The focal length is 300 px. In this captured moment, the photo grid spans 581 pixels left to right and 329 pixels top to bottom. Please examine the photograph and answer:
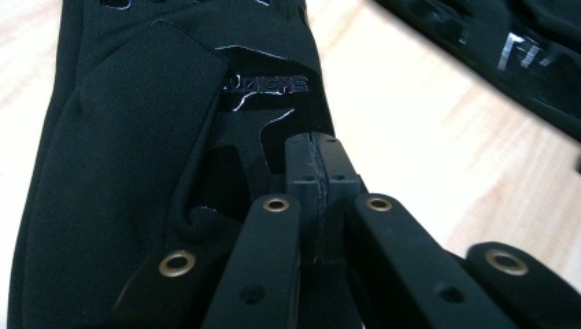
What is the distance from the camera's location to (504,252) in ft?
0.199

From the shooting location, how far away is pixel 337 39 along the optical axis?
145 millimetres

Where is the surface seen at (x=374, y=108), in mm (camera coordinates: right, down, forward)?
(38, -25, 135)

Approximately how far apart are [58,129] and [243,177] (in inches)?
2.40

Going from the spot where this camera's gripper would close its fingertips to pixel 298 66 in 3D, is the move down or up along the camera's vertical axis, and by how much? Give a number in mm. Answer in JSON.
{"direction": "up", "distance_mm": 43}

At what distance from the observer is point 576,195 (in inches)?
5.54

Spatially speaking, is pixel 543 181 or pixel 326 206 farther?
pixel 543 181

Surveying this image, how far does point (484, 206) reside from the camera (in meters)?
0.128

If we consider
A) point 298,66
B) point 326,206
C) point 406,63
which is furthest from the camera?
point 406,63

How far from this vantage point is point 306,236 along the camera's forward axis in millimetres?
85

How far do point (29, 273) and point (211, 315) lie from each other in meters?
0.067

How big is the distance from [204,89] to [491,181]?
0.425 ft

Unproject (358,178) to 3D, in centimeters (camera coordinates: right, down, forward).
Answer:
(1.9, 0.4, 8.2)

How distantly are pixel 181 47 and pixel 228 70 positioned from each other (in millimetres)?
20

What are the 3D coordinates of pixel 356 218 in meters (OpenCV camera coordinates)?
(0.016, 0.013, 0.073)

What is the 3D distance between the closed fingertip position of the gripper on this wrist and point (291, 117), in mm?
22

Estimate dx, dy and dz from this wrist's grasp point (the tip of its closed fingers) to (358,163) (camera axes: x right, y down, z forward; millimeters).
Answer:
(18, -2, 11)

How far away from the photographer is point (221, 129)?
10.7cm

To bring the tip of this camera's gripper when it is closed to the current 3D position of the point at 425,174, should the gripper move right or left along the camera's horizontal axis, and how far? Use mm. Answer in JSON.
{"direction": "right", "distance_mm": 48}

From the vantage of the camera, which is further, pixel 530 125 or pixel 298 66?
pixel 530 125

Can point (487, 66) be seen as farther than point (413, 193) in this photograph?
Yes

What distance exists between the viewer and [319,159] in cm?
9.5

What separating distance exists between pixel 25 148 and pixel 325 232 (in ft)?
0.345

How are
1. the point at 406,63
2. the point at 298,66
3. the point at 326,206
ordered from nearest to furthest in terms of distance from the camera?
the point at 326,206 → the point at 298,66 → the point at 406,63

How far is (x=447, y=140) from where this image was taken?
13.7 centimetres

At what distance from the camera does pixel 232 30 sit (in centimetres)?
12.4

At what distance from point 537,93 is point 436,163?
0.077 meters
